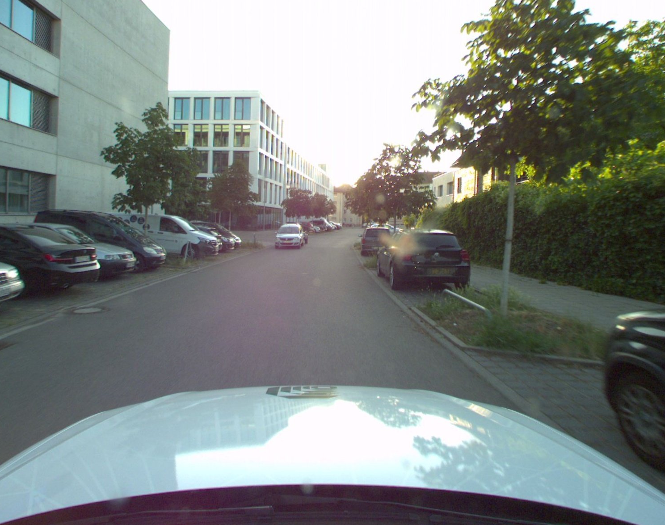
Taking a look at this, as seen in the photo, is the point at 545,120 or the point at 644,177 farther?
the point at 644,177

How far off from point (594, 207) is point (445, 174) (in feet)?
175

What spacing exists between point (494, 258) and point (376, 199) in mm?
4776

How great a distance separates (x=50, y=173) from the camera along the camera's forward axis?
17.8 metres

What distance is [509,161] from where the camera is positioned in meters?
6.53

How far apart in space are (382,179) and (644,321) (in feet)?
45.5

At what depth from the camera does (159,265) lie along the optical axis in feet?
44.2

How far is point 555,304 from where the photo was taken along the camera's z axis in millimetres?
8567

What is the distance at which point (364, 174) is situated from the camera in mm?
17032

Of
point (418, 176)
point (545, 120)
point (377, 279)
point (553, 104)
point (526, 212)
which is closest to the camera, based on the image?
point (553, 104)

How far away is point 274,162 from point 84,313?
2221 inches

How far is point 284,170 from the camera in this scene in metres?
67.2

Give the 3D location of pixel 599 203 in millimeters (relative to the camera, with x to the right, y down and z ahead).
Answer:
(5722, -1295, 9850)

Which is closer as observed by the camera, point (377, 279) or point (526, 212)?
point (377, 279)

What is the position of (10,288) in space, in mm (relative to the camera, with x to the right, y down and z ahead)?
(-5215, 418, 6664)

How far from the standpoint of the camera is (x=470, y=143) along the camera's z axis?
22.6ft

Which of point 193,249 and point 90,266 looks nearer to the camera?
point 90,266

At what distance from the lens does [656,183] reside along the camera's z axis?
828 centimetres

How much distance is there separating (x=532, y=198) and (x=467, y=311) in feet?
25.7

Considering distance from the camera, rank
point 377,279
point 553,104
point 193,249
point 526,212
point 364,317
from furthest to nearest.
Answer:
point 193,249 → point 526,212 → point 377,279 → point 364,317 → point 553,104

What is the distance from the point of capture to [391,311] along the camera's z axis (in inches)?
315

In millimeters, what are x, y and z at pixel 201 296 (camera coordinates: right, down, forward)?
(-2881, 730, 9369)

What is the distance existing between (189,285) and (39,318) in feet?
15.0
